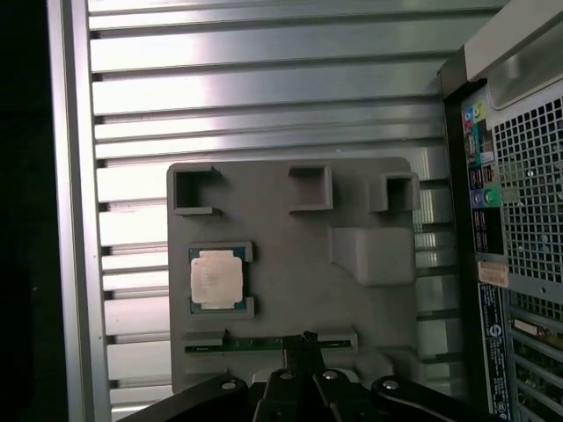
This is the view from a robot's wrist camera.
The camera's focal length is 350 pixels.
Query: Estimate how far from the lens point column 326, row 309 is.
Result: 0.308 m
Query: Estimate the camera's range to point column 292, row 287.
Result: 0.308 m
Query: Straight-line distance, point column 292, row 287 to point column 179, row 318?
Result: 0.103 m
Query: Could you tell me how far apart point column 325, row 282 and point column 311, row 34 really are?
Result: 0.227 m
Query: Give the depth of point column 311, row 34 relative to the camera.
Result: 0.321 m
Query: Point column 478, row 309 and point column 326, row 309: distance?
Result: 0.131 m
